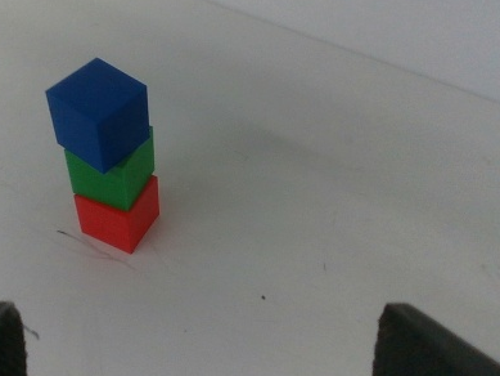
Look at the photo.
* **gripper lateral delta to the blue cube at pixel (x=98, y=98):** left by 57 mm
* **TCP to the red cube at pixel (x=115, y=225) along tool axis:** 333 mm
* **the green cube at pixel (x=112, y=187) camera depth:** 442 mm
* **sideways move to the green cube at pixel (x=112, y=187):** left by 53 mm
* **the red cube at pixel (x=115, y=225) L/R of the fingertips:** left
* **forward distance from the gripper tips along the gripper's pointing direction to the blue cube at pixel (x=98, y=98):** 290 mm
